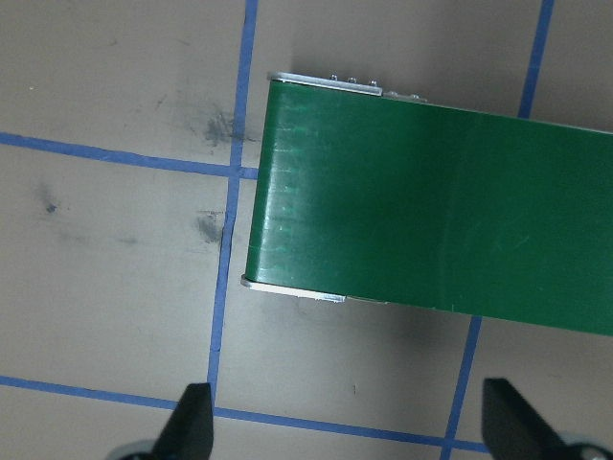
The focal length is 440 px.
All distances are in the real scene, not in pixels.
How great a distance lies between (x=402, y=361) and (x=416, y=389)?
0.032 meters

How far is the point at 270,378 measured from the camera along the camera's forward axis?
0.431 meters

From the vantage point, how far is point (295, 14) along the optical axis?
0.370 metres

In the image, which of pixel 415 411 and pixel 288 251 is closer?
pixel 288 251

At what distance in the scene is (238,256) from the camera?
40.9 centimetres

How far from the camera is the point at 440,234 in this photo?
33.1 centimetres

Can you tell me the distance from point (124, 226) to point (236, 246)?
0.104 meters

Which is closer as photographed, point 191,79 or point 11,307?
point 191,79

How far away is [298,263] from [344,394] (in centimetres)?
17.2

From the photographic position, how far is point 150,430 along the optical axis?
444 millimetres

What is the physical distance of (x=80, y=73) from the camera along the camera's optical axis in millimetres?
382

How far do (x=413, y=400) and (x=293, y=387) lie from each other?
0.386ft

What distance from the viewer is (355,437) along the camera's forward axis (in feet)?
1.448

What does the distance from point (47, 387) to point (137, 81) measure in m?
0.311

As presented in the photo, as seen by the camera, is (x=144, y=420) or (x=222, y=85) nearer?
(x=222, y=85)

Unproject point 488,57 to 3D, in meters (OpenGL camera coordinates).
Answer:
(0.149, 0.144, -0.373)

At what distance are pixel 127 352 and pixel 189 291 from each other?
0.088 metres

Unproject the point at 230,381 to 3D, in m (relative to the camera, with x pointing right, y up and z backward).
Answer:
(-0.080, -0.151, -0.433)

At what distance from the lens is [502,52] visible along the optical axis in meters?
0.372

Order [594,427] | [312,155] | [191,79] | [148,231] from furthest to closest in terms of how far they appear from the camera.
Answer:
[594,427] > [148,231] > [191,79] > [312,155]

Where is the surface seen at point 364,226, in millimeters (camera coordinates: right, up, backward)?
(39, 0, -331)

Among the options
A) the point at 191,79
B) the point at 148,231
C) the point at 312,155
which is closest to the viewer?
the point at 312,155

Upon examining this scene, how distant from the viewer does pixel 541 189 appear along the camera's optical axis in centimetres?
32.4
